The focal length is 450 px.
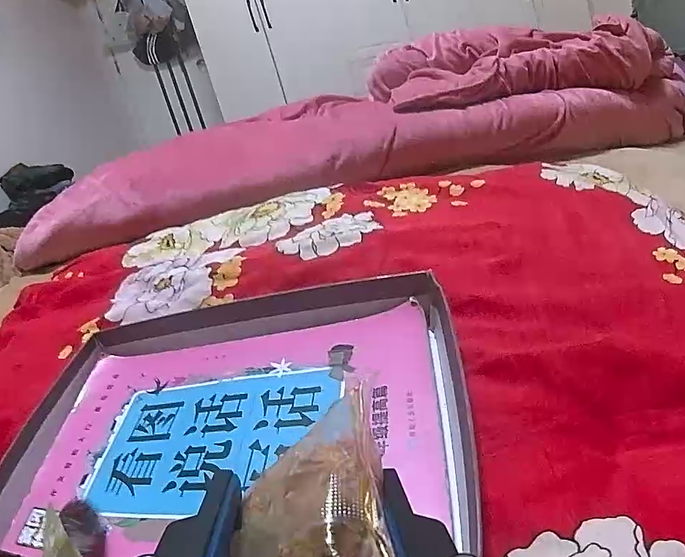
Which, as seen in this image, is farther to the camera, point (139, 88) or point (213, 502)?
point (139, 88)

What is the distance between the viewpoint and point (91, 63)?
2744 millimetres

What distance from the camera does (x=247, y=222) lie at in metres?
0.576

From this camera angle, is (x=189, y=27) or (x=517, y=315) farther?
(x=189, y=27)

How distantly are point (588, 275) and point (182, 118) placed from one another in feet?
11.238

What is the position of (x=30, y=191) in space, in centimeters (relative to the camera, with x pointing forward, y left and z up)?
(187.3, 158.4, 54.1)

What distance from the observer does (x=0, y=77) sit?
6.091ft

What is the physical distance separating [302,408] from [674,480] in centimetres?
21.8

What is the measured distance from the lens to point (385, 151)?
0.664 meters

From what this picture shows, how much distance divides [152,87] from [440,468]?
11.765 feet

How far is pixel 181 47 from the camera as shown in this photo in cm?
287.0

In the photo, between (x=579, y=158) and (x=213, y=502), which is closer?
(x=213, y=502)

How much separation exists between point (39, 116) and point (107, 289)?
2.534 meters

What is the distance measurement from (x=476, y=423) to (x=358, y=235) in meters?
0.237

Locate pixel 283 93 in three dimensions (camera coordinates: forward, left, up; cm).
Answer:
(252.4, 32.8, 113.6)

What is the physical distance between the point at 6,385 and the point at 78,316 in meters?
0.126

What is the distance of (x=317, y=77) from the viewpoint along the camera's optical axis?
8.109 feet

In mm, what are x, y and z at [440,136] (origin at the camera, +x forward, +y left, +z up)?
(658, -151, 225)

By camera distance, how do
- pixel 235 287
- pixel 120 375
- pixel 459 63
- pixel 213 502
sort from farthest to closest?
pixel 459 63
pixel 235 287
pixel 120 375
pixel 213 502

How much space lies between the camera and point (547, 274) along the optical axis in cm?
31.9

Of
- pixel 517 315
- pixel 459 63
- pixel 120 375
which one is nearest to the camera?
pixel 517 315

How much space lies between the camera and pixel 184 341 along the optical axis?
0.355 m

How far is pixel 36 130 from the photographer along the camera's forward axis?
2.158 m
